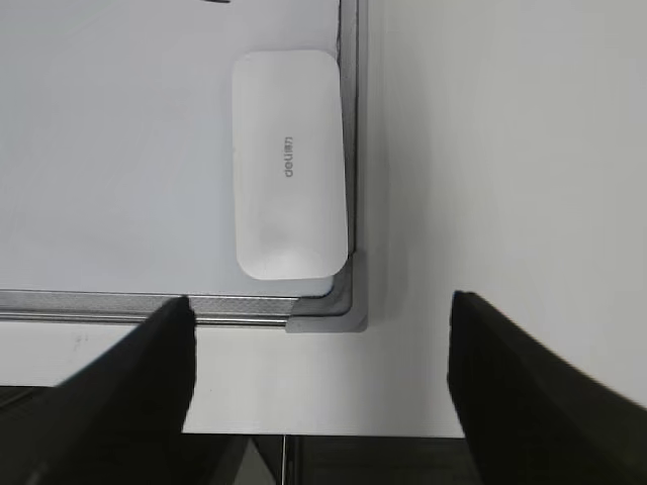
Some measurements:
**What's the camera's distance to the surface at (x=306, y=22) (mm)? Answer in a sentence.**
It's roughly 317 mm from the lens.

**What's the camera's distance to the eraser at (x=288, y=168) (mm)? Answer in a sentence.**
It's roughly 296 mm from the lens.

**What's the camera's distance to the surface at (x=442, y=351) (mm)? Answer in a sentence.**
It's roughly 296 mm from the lens.

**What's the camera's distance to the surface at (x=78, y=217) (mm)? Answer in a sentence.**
It's roughly 299 mm from the lens.

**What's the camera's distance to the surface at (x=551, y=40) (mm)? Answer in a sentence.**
It's roughly 327 mm from the lens.

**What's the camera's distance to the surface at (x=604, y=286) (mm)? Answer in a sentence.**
It's roughly 302 mm from the lens.

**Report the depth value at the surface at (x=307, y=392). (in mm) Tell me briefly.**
Depth: 292 mm.

